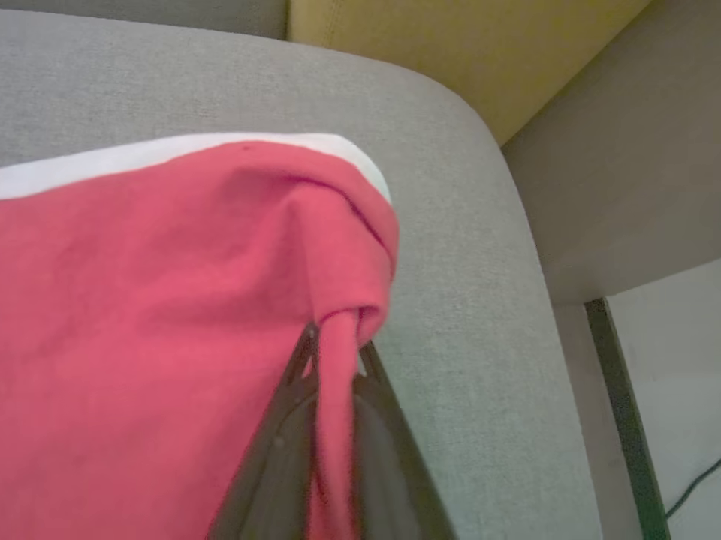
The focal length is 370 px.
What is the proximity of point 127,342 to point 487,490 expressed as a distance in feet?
0.608

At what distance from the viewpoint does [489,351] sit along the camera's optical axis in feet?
0.728

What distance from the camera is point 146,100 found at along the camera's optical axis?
0.685 ft

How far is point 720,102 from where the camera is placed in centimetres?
33.3

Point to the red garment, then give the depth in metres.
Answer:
(110, 299), 0.142 metres

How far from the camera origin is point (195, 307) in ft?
0.464

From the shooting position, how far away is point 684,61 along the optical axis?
0.356 meters

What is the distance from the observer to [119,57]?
22.0cm

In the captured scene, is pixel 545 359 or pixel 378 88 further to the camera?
pixel 378 88

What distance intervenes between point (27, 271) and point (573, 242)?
20.16 inches

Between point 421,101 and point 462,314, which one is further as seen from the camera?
point 421,101

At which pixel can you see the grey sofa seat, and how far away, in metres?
[479,248], 0.254 metres

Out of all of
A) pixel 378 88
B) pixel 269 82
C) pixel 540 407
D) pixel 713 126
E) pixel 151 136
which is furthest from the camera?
pixel 713 126

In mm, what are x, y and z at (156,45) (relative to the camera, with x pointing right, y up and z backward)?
(-132, 146, -237)

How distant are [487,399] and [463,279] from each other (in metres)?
0.072

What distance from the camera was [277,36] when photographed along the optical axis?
1.354 ft

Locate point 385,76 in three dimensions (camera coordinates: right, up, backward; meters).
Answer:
(0.019, 0.155, -0.310)

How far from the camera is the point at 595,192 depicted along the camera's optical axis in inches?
17.25

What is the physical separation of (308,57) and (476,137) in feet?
0.479
